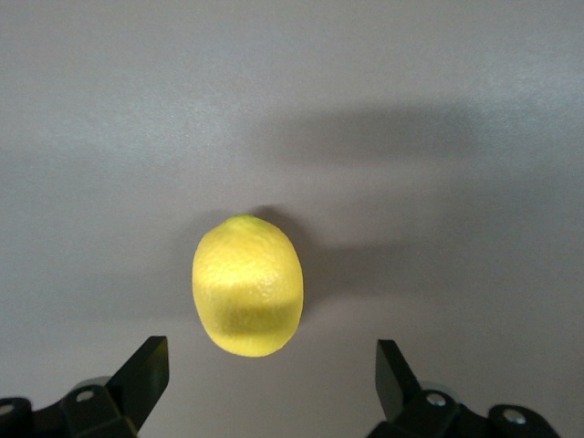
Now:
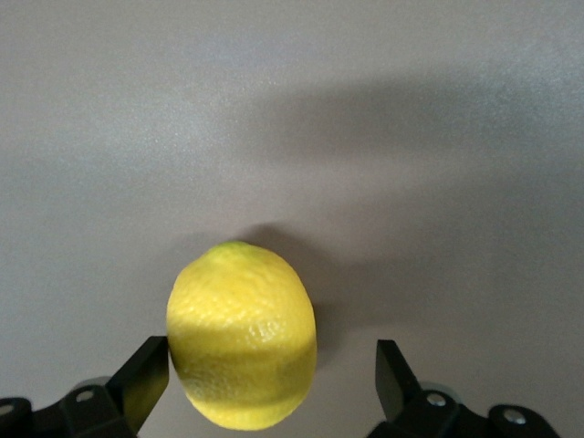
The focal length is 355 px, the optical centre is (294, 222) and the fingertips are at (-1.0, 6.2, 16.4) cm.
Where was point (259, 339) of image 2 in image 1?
[263, 283]
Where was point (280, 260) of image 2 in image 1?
[279, 230]
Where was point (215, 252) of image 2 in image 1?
[232, 221]
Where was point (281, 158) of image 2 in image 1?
[283, 154]
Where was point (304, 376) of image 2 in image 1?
[294, 313]
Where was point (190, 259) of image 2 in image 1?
[210, 227]
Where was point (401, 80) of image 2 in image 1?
[376, 103]
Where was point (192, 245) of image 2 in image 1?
[208, 219]
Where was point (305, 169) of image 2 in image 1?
[301, 164]
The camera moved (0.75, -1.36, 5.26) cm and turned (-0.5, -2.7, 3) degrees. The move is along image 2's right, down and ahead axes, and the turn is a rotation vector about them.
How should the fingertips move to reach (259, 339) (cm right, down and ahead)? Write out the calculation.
In image 1: (263, 283)
Lens distortion: small
Without the rotation = (263, 283) rotated by (0.5, 2.7, -3) degrees = (283, 281)
Shift in y = 281 - 339 = -58 px
Pixels from centre = 281 - 222 = 59 px
Depth = (focal length · move down - pixels from centre · move ahead) / shift = (355 · (-1.36) - 59 · 5.26) / (-58) = (-482.8 - 310.34) / (-58) = -793.14 / (-58) = 13.7 cm
Right of the camera = (x - centre x) · depth / focal length = (259 - 294) · 13.7 / 355 = -1.4 cm
Down from the camera = (y - centre y) · depth / focal length = (339 - 222) · 13.7 / 355 = 4.5 cm
From the fingertips = (right, down, depth) - fingertips = (-1.4, 4.5, 13.7) - (-1.0, 6.2, 16.4) = (-0.4, -1.7, -2.7) cm
Is that point where the fingertips would close? no
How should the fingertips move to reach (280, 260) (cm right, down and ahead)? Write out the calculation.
In image 1: (279, 230)
Lens distortion: small
Without the rotation = (279, 230) rotated by (0.5, 2.7, -3) degrees = (296, 227)
Shift in y = 227 - 260 = -33 px
Pixels from centre = 227 - 222 = 5 px
Depth = (focal length · move down - pixels from centre · move ahead) / shift = (355 · (-1.36) - 5 · 5.26) / (-33) = (-482.8 - 26.3) / (-33) = -509.1 / (-33) = 15.4 cm
Right of the camera = (x - centre x) · depth / focal length = (280 - 294) · 15.4 / 355 = -0.6 cm
Down from the camera = (y - centre y) · depth / focal length = (260 - 222) · 15.4 / 355 = 1.6 cm
From the fingertips = (right, down, depth) - fingertips = (-0.6, 1.6, 15.4) - (-1.0, 6.2, 16.4) = (0.4, -4.6, -1.0) cm
Is that point where the fingertips would close? no
